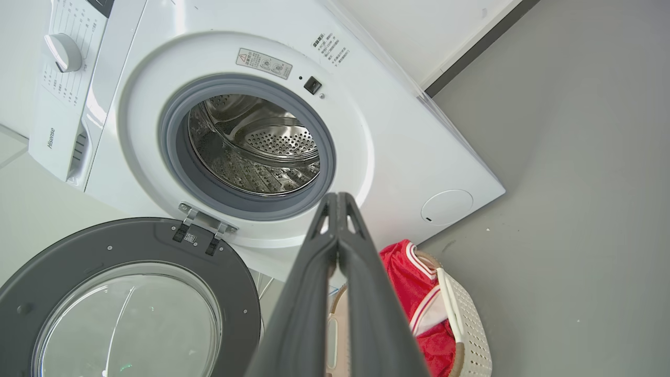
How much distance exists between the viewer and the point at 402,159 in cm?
49.4

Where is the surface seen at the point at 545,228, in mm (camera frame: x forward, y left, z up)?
(488, -415, -83)

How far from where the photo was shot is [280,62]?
398 mm

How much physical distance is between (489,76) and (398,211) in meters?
0.593

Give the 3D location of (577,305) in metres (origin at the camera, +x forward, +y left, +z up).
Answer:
(0.396, -0.395, -0.193)

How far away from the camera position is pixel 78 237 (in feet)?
1.509

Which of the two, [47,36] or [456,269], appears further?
[456,269]

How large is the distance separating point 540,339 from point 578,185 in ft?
0.958

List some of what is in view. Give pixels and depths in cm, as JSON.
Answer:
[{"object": "basket", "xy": [466, 319], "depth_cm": 40.7}, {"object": "door", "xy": [78, 246], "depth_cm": 45.7}]

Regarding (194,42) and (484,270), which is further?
(484,270)

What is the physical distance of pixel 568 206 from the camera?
47.5 cm

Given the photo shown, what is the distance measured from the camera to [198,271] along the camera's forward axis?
21.86 inches

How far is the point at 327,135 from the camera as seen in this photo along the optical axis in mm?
486

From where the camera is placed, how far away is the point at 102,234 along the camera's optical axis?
0.483 meters

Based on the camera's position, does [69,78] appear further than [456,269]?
No

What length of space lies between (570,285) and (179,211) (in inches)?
31.11

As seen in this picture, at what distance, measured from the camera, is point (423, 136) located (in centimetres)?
46.2

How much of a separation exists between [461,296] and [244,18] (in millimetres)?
549
